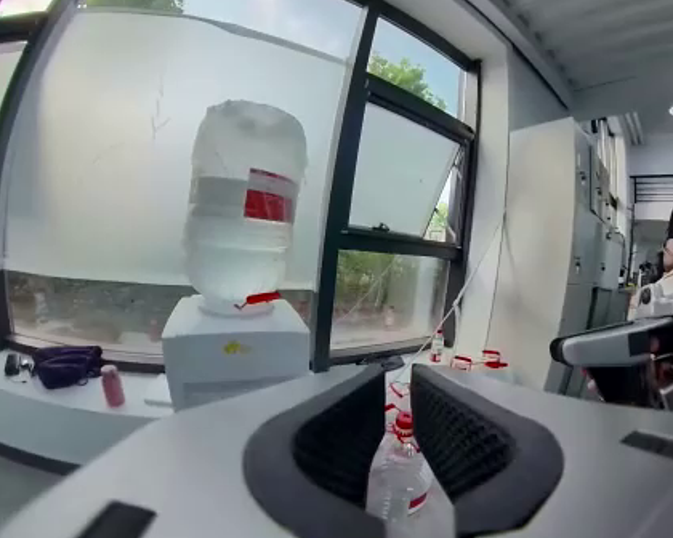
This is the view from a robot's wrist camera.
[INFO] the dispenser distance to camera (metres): 0.49
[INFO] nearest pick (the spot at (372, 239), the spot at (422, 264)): spot at (372, 239)
